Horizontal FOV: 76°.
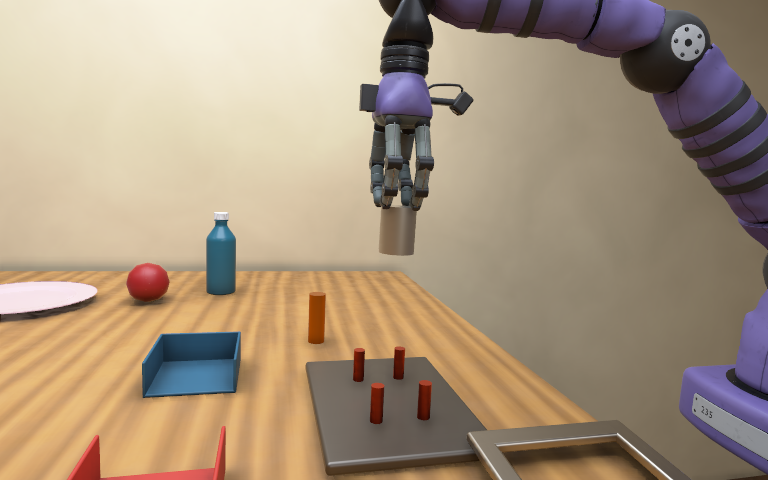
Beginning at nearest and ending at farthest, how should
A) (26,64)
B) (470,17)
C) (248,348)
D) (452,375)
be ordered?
(470,17), (452,375), (248,348), (26,64)

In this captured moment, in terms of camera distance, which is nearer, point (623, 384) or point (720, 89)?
point (720, 89)

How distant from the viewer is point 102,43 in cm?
134.5

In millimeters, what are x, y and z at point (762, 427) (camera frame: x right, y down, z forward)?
(479, 238, 618)

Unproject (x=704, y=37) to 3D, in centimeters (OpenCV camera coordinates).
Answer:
(37.6, -23.8, 57.3)

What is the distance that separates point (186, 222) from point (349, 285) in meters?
0.536

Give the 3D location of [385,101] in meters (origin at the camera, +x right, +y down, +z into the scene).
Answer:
(0.002, -0.162, 0.571)

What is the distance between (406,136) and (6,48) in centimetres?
128.0

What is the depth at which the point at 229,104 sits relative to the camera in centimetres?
144.2

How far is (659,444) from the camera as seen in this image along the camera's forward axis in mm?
2003

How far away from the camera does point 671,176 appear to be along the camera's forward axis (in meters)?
1.835

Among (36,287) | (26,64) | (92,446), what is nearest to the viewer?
(92,446)

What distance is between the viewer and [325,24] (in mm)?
1473

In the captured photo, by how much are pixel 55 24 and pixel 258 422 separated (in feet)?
4.262

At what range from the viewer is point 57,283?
1.170m

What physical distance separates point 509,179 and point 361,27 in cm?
69.6

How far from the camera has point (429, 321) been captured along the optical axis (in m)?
1.059

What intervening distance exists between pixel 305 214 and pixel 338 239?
0.436ft

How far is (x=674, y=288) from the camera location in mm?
1911

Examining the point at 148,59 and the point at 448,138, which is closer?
the point at 148,59

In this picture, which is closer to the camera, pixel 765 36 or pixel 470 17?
pixel 470 17

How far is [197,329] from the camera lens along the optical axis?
3.068 feet

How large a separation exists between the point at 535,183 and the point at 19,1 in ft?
5.284
